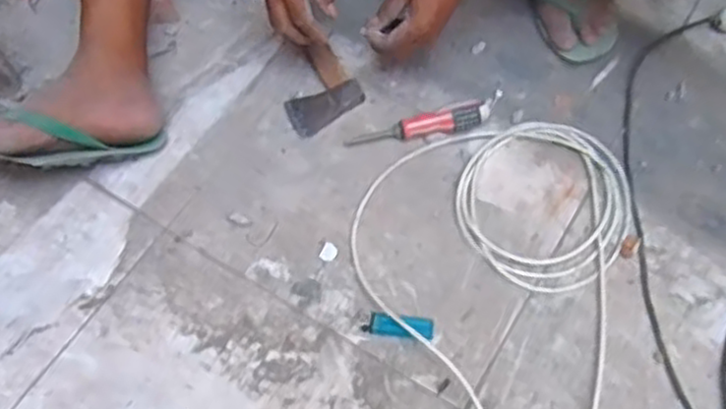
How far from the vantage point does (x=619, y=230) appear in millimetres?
866

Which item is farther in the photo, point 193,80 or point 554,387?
point 193,80

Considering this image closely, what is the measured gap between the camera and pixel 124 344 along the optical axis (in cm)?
80.8

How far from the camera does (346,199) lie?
0.89 metres

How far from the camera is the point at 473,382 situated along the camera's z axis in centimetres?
78.3

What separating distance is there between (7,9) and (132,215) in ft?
1.26

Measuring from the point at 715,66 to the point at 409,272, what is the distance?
1.627ft

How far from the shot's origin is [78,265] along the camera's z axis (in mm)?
853

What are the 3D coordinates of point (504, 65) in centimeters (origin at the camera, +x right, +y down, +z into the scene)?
(18.4, -18.2, 97.4)

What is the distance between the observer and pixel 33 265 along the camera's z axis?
0.85 m

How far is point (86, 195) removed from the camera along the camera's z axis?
891 millimetres

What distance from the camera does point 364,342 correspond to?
0.81 metres

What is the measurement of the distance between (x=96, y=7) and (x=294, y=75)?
9.88 inches

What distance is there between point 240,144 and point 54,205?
0.23 meters

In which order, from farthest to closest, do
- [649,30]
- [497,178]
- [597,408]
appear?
[649,30]
[497,178]
[597,408]

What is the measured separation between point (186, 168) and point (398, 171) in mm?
258

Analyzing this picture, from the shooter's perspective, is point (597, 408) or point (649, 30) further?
point (649, 30)

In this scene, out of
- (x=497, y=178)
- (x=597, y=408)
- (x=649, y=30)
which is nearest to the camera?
(x=597, y=408)

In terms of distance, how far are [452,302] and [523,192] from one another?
6.61 inches

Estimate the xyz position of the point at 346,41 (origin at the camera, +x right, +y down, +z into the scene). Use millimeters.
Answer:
(-22, -218, 1000)

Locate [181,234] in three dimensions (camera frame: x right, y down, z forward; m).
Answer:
(-0.211, 0.035, 0.867)

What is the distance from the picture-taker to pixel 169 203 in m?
0.89

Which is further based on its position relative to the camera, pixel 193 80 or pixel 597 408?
pixel 193 80
